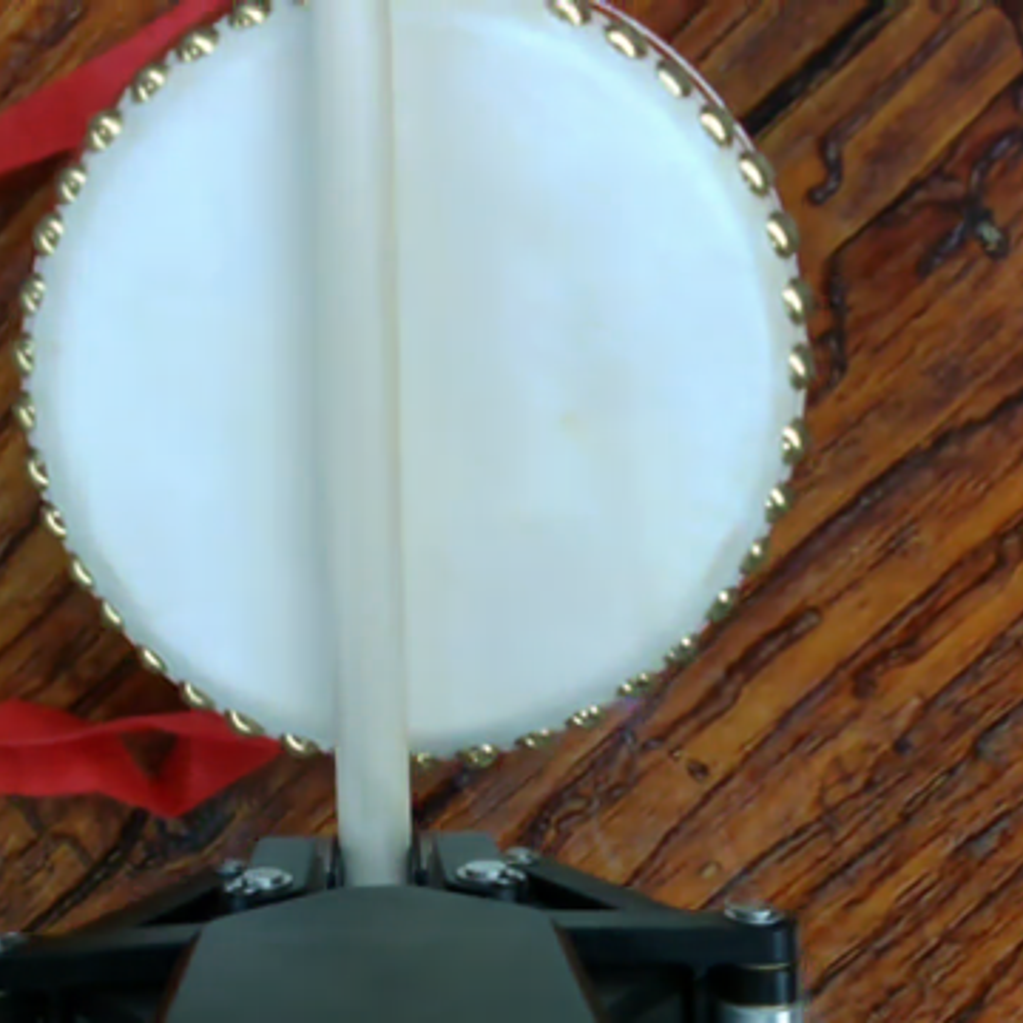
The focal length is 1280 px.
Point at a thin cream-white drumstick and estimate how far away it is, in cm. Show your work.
Pixel: (356, 225)
Edge pixels: (323, 442), (397, 440)
Size in pixels = √((397 - 323)² + (442 - 440)²) = 74 px
Physical size ≈ 1.3 cm
Distance from the camera = focal length · physical size / size in pixels = 1280 · 1.3 / 74 = 22.5 cm
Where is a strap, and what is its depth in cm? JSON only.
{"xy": [15, 748], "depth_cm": 38.5}
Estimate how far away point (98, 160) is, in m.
0.255
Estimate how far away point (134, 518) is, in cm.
26.7
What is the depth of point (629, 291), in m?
0.252
